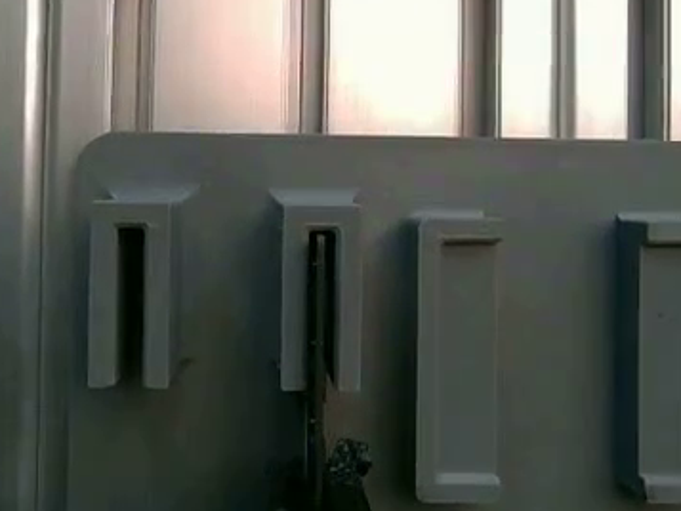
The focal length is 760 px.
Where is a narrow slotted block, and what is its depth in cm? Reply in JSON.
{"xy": [670, 252], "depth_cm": 15.9}
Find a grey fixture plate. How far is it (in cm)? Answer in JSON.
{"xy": [601, 403], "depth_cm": 16.6}
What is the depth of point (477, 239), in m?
0.156
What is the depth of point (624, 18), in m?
0.175
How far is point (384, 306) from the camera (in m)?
0.165
